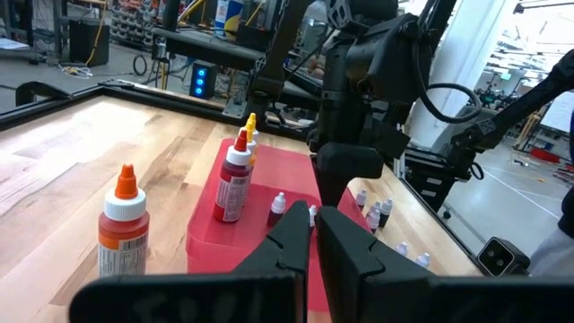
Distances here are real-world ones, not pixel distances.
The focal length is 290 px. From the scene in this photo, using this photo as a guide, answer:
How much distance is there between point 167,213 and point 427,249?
15.93 inches

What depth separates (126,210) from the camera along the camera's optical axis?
21.0 centimetres

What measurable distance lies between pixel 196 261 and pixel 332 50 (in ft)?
0.857

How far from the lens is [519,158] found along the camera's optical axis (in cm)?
465.4

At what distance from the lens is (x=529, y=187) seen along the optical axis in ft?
11.955

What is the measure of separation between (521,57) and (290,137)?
465.3 centimetres

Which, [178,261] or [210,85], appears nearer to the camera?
[178,261]

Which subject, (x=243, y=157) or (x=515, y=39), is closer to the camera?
(x=243, y=157)

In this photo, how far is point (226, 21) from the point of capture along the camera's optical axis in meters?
1.326

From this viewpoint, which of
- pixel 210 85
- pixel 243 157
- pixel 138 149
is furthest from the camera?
pixel 210 85

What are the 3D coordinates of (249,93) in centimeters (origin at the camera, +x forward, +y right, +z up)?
(74.3, -10.1, 18.0)

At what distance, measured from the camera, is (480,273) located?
453 mm

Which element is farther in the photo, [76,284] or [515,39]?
[515,39]

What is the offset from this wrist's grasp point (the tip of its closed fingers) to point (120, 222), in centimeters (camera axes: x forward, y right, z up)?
(10.2, -13.4, -2.3)

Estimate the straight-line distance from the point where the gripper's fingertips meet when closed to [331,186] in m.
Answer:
0.232

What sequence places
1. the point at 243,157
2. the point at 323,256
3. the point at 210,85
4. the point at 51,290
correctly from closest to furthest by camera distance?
the point at 323,256 < the point at 51,290 < the point at 243,157 < the point at 210,85

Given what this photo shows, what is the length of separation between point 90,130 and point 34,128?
0.244 ft

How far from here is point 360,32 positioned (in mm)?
299

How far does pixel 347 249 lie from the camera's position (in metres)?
0.069

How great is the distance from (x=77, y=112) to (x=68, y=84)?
331.5cm

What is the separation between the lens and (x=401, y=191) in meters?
0.659

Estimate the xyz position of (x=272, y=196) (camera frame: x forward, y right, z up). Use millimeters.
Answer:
(481, -28, -53)

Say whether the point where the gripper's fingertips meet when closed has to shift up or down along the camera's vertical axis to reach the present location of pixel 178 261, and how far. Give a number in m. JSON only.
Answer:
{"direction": "down", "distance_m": 0.085}

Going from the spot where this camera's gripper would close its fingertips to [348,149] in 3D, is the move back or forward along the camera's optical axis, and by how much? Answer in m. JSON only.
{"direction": "forward", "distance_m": 0.212}

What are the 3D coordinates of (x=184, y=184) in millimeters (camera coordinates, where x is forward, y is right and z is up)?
(447, -162, -31)

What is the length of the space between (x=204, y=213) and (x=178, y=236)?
4.6cm

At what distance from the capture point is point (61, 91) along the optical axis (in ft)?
1.836
